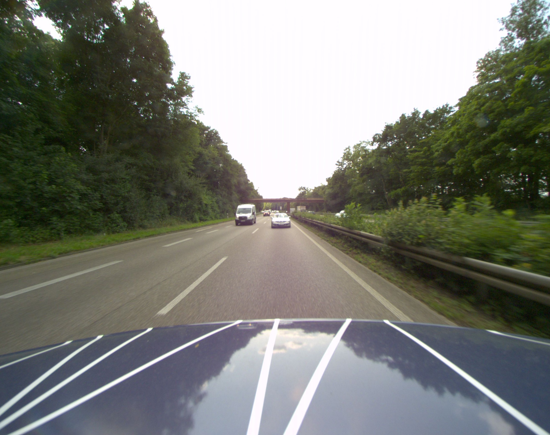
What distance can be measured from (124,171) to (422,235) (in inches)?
738

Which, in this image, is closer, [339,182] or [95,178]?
[95,178]

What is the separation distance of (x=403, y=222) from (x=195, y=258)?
22.8 ft

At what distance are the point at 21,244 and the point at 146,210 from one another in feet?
32.9

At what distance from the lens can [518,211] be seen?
61.3 feet

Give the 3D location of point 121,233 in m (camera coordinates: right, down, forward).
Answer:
(-10.65, 1.11, 14.90)

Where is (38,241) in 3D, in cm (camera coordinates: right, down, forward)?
(-1104, 110, 1007)

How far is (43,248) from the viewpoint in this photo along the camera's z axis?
957 centimetres

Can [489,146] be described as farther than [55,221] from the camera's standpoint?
Yes

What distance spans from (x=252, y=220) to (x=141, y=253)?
15311 mm

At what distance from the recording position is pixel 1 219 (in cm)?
912

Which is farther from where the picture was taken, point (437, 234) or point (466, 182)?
point (466, 182)

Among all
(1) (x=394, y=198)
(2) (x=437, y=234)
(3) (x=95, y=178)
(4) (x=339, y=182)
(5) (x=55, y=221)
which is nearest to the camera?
(2) (x=437, y=234)

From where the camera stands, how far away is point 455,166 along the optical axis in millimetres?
22967

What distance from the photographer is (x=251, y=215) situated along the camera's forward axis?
24.2 m

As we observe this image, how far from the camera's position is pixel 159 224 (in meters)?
20.2

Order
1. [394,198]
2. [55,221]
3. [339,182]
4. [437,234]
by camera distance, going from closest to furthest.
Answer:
1. [437,234]
2. [55,221]
3. [394,198]
4. [339,182]

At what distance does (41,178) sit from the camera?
986 cm

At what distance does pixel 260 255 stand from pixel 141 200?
1408 centimetres

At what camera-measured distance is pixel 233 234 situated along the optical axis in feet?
50.5

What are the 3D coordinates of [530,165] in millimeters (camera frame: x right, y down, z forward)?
(17504, -3523, 14188)

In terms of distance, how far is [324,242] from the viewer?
10786 mm

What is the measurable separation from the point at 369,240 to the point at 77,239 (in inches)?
578
